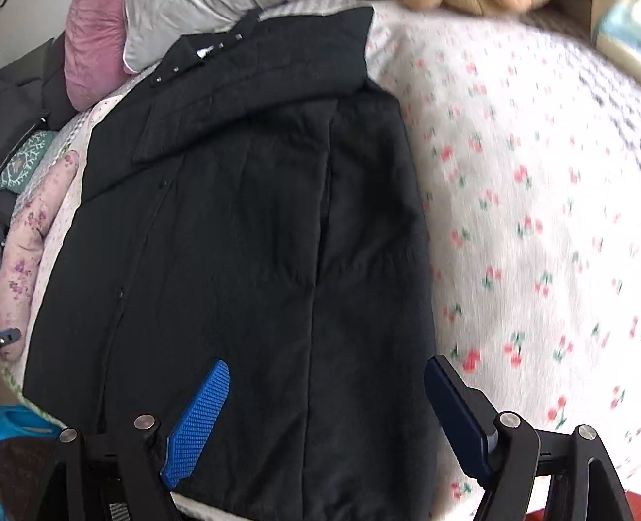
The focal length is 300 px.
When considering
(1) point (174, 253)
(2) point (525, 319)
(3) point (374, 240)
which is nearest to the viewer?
(2) point (525, 319)

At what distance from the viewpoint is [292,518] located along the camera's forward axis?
13.8 centimetres

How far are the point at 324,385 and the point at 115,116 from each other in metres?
0.61

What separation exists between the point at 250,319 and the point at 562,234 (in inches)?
9.20

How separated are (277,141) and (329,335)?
0.713ft

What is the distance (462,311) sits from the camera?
0.17 metres

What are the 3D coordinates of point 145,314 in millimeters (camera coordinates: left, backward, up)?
(188, -277, -56)

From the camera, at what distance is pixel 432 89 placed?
24.5 cm

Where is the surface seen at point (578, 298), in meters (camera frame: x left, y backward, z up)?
(-0.161, -0.134, -0.021)

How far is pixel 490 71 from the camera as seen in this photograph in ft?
0.72

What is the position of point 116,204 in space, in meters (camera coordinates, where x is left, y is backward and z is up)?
(0.313, -0.375, 0.089)

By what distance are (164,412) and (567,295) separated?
313mm

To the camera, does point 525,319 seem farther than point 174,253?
No

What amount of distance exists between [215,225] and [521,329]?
27.3 centimetres

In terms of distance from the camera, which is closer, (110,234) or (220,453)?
(220,453)

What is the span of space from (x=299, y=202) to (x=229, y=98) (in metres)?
0.23

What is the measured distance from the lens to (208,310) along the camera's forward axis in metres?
0.24

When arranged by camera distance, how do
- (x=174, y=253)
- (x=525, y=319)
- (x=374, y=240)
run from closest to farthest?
1. (x=525, y=319)
2. (x=374, y=240)
3. (x=174, y=253)

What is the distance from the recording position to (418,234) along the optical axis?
0.20 metres

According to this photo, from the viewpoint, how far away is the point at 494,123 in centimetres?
19.9

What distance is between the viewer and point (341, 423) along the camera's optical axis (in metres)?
0.16

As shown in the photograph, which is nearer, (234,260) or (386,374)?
(386,374)

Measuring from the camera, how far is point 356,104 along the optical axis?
28.0 centimetres
